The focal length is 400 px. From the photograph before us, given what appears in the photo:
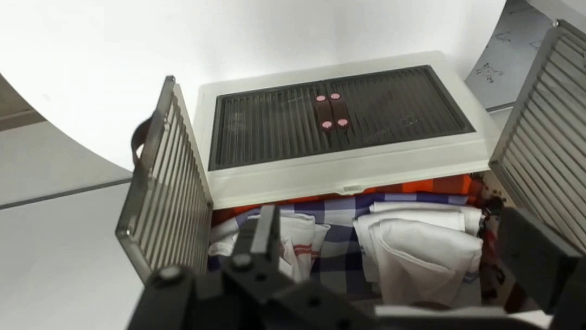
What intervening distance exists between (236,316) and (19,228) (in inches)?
50.93

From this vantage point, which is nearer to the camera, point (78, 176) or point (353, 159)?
point (353, 159)

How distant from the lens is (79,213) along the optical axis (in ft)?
3.77

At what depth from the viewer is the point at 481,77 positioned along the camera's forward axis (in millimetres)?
1165

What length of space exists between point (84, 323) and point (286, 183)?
648 mm

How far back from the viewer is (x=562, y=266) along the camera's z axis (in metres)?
0.12

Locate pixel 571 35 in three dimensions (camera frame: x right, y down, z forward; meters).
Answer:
(0.267, -0.124, 0.372)

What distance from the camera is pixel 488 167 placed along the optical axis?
517mm

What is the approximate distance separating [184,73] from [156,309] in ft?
2.40

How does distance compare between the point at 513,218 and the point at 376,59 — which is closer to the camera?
the point at 513,218

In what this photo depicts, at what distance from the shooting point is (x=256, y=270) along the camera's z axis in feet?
0.36

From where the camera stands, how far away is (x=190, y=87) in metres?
0.79

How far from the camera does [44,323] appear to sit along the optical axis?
900 mm

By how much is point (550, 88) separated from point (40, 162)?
1.51 meters

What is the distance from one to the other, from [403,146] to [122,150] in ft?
2.02

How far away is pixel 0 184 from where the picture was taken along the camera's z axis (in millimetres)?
1366

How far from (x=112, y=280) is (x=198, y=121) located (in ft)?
1.66

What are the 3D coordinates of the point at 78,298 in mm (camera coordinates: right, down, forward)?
(-493, 309, 933)

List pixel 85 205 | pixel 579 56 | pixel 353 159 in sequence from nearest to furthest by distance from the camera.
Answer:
pixel 579 56
pixel 353 159
pixel 85 205

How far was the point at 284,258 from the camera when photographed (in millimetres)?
551

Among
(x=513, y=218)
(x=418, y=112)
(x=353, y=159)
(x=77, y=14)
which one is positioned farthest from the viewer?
(x=77, y=14)

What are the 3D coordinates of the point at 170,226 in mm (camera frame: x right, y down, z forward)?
(-111, 56, 364)

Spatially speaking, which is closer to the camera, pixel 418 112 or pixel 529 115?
pixel 529 115
